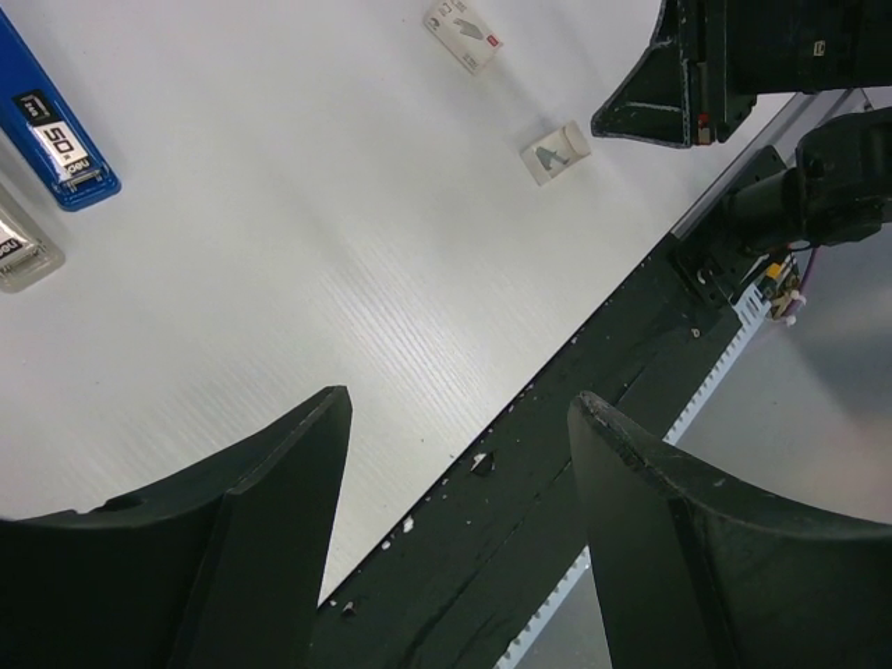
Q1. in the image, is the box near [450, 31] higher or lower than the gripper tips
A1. Higher.

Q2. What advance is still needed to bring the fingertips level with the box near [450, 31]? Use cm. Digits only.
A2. 33.9

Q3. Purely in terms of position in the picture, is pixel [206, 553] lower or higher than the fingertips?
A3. Lower.

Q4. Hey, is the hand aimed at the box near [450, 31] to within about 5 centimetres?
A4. Yes.

